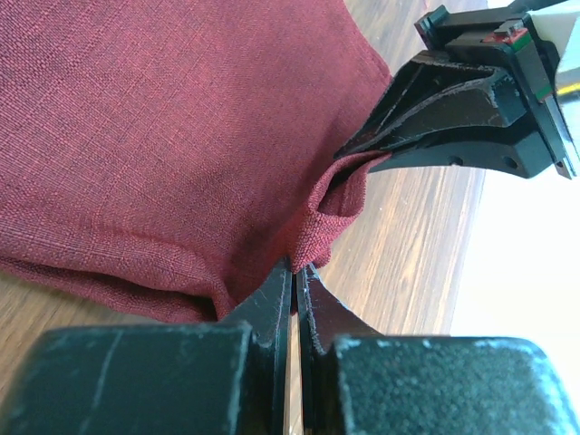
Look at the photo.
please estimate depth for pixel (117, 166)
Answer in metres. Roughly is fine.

0.14 metres

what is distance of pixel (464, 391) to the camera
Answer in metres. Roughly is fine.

0.03 metres

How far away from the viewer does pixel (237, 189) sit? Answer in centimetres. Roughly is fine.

19 centimetres

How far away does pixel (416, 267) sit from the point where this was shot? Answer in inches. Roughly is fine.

15 inches

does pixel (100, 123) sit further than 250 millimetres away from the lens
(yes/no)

no

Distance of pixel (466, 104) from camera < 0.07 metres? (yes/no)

no

